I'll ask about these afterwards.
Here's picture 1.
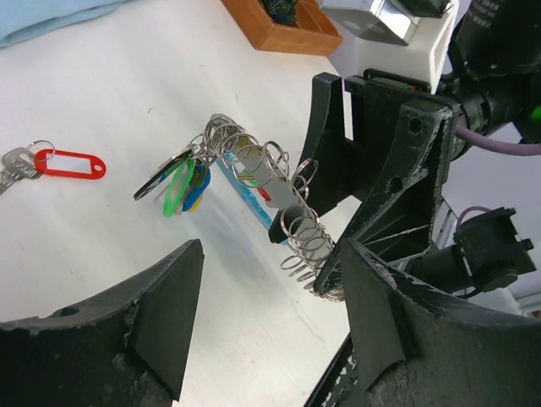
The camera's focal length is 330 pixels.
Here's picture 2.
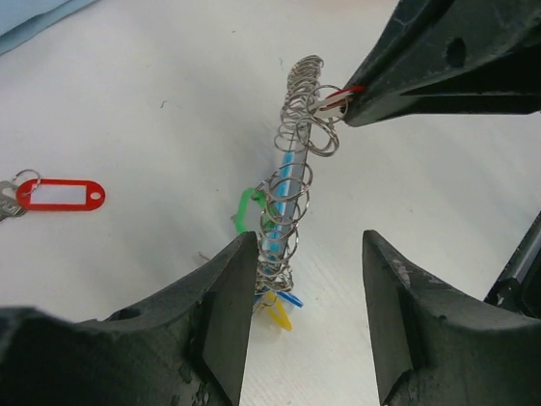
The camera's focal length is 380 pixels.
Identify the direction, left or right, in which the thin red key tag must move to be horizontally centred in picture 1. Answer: right
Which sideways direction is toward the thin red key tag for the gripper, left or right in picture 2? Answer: left
